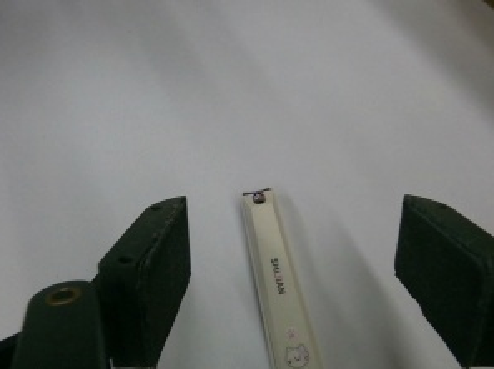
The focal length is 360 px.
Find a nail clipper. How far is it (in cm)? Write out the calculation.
Position in the image: (278, 300)
Opposite edges: (259, 300), (301, 291)
Apparent size = sqrt((301 - 259)^2 + (300 - 291)^2) = 43 px
Physical size: about 1.4 cm
Distance = focal length * physical size / apparent size = 360 * 1.4 / 43 = 11.7 cm
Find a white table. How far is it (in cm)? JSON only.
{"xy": [80, 108], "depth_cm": 16.2}
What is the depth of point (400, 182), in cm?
14.3
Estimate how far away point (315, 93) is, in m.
0.164
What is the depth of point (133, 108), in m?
0.161
